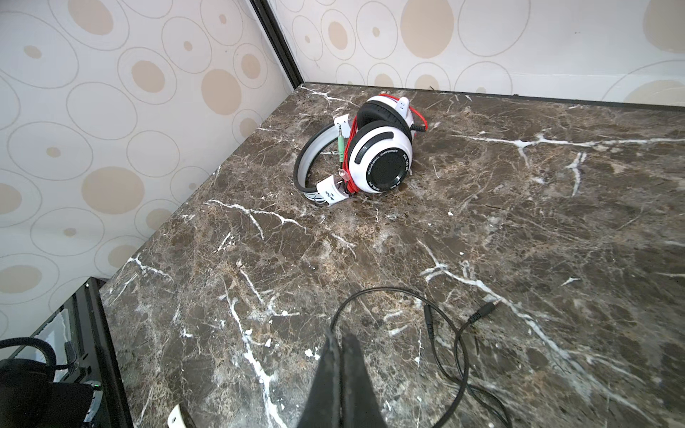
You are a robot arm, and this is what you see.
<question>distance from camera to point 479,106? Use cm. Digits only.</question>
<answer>42.0</answer>
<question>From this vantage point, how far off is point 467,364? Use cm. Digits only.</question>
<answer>23.7</answer>
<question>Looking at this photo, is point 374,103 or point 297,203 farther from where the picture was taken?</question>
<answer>point 297,203</answer>
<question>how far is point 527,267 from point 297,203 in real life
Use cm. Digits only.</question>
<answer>34.8</answer>
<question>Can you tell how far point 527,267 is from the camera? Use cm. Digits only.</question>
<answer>26.4</answer>
